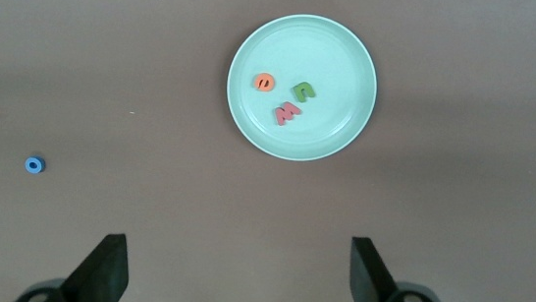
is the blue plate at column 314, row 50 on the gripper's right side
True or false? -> True
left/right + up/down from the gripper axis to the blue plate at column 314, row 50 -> 8 centimetres right; 9 centimetres up
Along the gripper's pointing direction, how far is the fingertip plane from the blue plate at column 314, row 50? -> Around 36 centimetres
